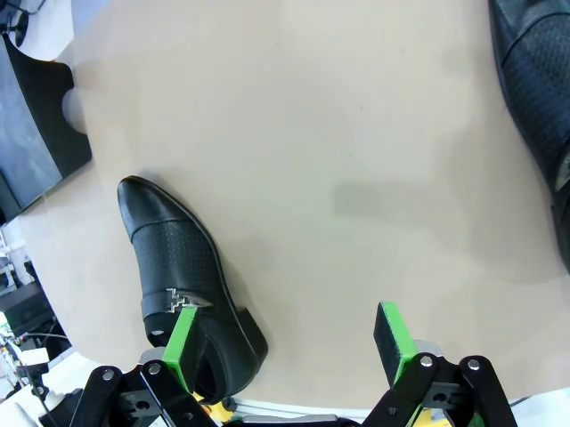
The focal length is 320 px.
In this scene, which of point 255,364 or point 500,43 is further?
point 255,364

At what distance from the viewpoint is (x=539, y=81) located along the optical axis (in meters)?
0.158

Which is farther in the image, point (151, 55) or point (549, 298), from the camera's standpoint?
point (151, 55)

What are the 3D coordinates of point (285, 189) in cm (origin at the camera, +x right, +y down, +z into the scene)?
(0.0, -2.9, 29.6)

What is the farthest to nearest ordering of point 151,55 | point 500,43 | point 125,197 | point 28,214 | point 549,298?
point 28,214
point 125,197
point 151,55
point 549,298
point 500,43

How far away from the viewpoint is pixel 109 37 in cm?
32.7

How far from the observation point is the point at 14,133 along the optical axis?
343 mm

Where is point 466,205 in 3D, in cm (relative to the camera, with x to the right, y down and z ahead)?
(14.8, -1.2, 23.5)

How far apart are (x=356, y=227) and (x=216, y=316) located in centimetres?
16.2

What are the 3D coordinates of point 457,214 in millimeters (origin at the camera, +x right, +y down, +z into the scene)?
(142, -5, 240)

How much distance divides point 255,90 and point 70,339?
2.581 feet

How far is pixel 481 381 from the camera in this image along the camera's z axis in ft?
0.248

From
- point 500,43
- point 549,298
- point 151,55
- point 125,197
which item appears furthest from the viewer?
point 125,197

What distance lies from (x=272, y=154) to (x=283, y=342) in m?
0.212

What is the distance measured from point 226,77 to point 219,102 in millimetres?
26

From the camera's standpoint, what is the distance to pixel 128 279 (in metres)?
0.448

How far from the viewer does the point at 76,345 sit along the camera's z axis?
0.667 metres

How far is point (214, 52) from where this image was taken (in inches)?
11.01

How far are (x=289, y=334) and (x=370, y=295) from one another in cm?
11.0

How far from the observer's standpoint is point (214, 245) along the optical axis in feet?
1.134

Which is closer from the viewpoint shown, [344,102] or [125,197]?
[344,102]

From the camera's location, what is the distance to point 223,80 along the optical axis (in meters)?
0.285

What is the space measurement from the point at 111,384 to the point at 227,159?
0.256 metres
